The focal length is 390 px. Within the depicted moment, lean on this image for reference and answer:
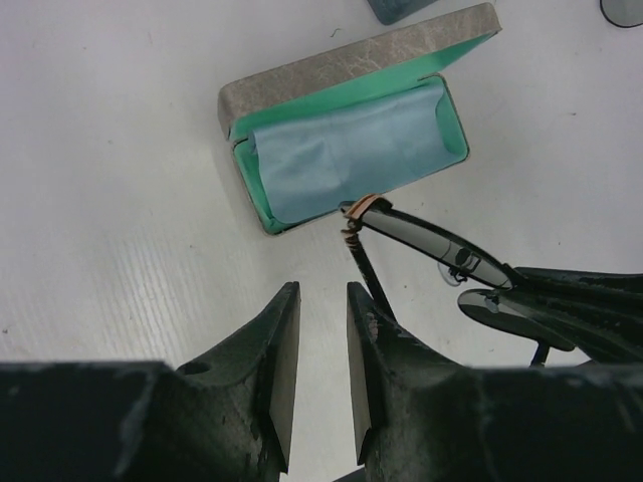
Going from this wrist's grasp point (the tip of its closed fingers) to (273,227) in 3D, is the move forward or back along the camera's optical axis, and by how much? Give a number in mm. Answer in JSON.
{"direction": "forward", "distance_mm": 107}

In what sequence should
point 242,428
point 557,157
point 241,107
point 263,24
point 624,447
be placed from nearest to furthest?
point 624,447, point 242,428, point 241,107, point 263,24, point 557,157

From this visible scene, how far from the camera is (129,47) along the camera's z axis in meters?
0.243

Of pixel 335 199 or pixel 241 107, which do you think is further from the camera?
pixel 335 199

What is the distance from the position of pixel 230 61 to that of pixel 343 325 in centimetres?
19.6

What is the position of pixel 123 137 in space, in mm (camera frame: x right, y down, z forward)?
(-128, -65, 243)

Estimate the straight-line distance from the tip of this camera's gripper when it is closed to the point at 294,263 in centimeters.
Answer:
12.3

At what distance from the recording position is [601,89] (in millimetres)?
330

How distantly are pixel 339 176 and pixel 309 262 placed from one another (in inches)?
2.47

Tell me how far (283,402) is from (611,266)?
358 mm

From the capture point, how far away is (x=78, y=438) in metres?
0.030

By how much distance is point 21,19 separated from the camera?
9.03 inches

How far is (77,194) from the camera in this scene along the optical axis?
238 mm

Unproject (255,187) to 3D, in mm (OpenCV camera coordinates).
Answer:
(-46, -34, 253)

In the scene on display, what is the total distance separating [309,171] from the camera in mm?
263

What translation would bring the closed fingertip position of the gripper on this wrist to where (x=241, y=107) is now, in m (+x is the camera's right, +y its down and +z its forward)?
(-0.037, -0.080, 0.031)

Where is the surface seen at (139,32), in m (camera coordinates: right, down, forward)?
(-0.119, -0.131, 0.244)

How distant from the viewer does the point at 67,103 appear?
0.236m

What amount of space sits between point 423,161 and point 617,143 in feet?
0.622

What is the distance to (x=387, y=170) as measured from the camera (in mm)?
278

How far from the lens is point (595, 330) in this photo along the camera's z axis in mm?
111

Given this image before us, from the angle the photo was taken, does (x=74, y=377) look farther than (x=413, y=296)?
No

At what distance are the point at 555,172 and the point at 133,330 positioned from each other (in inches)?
13.36

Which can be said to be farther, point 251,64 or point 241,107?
point 251,64

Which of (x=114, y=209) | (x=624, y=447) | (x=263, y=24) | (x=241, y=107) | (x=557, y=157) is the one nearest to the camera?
(x=624, y=447)

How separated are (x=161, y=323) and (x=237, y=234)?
0.075m

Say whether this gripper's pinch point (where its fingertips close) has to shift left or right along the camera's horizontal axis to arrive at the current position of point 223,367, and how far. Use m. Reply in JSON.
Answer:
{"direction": "left", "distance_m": 0.017}
